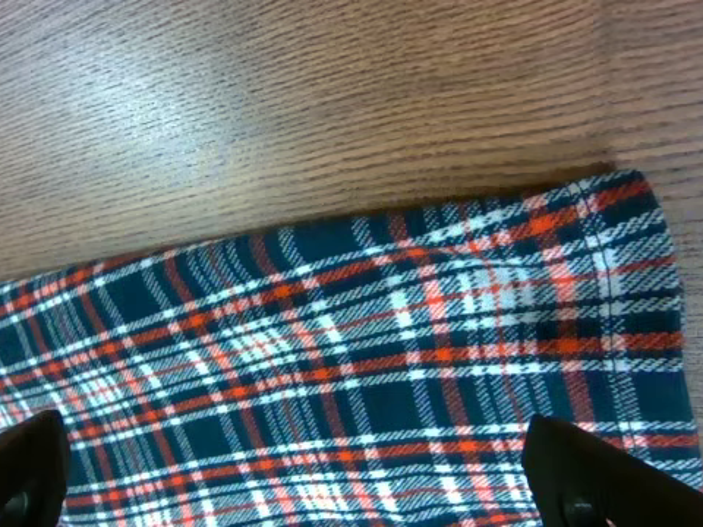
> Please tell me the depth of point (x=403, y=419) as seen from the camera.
17.7cm.
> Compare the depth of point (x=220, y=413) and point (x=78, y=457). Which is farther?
Point (x=78, y=457).
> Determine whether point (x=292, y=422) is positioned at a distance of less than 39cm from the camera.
Yes.
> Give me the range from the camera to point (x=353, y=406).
18.3cm.
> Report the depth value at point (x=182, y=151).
17.4cm.
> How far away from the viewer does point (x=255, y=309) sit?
17.6cm.
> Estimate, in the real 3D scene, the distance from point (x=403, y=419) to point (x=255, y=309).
6.8cm.
